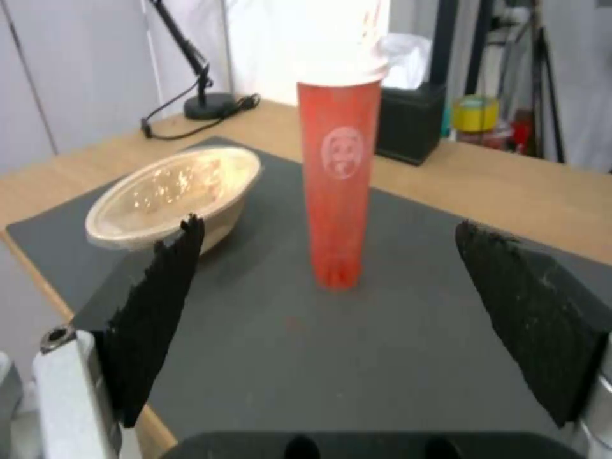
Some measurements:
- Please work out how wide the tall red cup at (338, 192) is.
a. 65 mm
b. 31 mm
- a
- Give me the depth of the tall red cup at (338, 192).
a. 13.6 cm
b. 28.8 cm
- b
